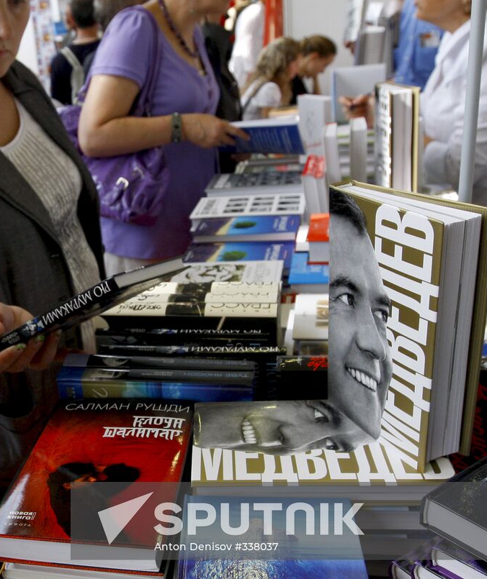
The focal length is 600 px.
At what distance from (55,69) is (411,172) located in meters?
3.05

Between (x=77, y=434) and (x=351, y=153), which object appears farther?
(x=351, y=153)

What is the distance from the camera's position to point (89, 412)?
2.71ft

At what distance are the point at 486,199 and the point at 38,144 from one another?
136cm

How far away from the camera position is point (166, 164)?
78.5 inches

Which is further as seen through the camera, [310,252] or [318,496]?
[310,252]

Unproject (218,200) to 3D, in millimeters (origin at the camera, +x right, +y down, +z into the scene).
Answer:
(-80, -286, 1904)

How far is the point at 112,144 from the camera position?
1839 millimetres

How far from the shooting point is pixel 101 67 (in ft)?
5.90

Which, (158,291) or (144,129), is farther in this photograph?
(144,129)

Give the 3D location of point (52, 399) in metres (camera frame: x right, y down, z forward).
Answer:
(-0.38, 0.22, 1.21)

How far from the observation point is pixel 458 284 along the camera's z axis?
64 centimetres

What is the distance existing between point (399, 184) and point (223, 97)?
1165 millimetres

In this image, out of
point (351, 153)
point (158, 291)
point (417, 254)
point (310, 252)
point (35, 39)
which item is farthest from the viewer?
point (35, 39)

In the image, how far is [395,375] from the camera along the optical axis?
0.71 meters

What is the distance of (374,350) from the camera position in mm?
743

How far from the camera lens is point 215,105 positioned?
7.22ft

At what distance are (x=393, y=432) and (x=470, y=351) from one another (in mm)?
136

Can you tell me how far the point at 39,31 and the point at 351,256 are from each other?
15.6ft

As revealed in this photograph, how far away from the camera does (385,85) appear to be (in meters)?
1.61

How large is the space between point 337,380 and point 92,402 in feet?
1.12

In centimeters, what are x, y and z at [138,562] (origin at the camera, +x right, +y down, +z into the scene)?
(-11, 28, 61)

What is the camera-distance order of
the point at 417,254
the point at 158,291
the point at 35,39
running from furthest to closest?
1. the point at 35,39
2. the point at 158,291
3. the point at 417,254
